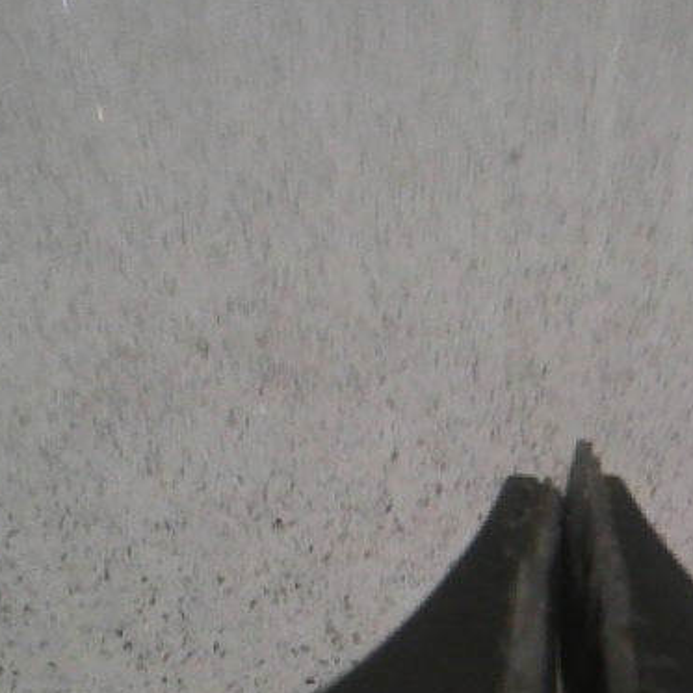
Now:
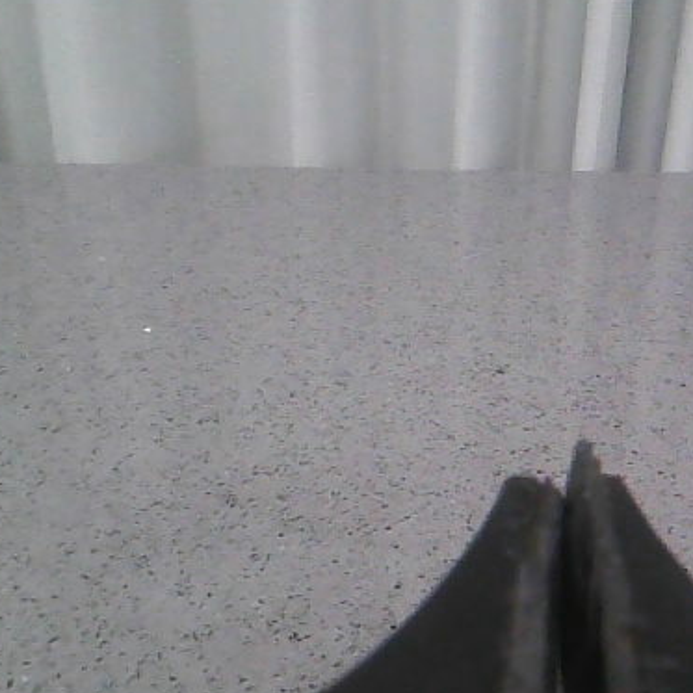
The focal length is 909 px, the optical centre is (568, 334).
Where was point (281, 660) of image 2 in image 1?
[264, 554]
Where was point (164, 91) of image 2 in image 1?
out of view
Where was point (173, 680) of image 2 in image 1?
[145, 582]
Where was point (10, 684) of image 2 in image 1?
out of view
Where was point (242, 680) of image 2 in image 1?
[221, 581]
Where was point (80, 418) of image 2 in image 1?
[29, 238]
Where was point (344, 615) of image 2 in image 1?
[334, 495]
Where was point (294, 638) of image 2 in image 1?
[277, 525]
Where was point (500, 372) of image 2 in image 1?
[514, 158]
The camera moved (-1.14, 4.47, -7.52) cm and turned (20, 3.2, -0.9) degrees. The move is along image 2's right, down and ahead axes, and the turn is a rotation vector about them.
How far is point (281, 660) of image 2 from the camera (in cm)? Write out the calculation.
Same point in image 1: (264, 554)
Lens distortion: small
Without the rotation = (264, 554) rotated by (-20, -3.2, 0.9) degrees = (142, 942)
Shift in y = 942 - 660 = 282 px
Pixels from centre = 942 - 334 = 608 px
Depth = (focal length * move down - pixels from centre * move ahead) / shift = (909 * 4.47 - 608 * (-7.52)) / 282 = (4063.23 - (-4572.16)) / 282 = 8635.39 / 282 = 30.6 cm
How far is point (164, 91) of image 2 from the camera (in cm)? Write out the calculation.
Same point in image 1: out of view, so can't triangulate
Estimated depth: about 70.9 cm
